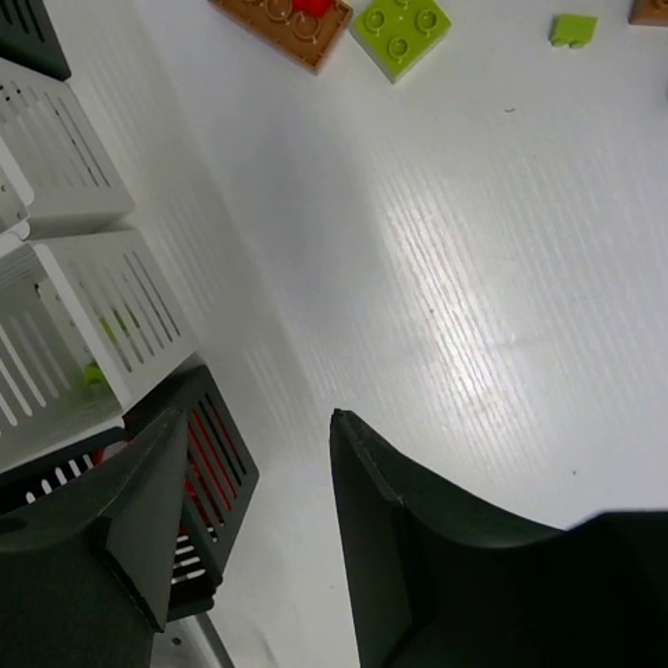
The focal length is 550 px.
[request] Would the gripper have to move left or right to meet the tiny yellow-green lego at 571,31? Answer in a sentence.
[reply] To reach the tiny yellow-green lego at 571,31, the hand has to go right.
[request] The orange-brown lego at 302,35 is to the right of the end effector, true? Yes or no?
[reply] Yes
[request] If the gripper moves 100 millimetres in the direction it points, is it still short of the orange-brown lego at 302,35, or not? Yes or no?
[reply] Yes
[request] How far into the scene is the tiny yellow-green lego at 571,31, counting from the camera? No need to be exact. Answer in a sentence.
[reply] The tiny yellow-green lego at 571,31 sits 243 millimetres from the camera.
